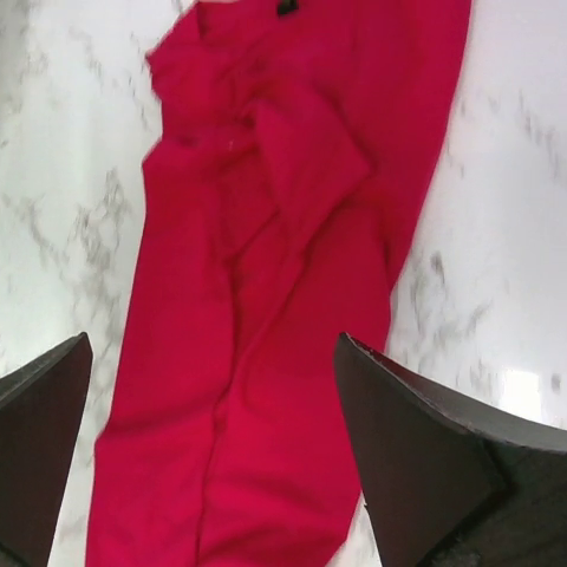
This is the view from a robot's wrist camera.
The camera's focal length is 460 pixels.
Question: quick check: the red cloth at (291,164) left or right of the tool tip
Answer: Pretty sure it's right.

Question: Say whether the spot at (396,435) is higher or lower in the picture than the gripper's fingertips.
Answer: The spot at (396,435) is lower in the picture.

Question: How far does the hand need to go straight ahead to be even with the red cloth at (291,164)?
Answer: 18.8 centimetres ahead.

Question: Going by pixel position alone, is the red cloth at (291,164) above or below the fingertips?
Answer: In the picture, the red cloth at (291,164) is above the fingertips.

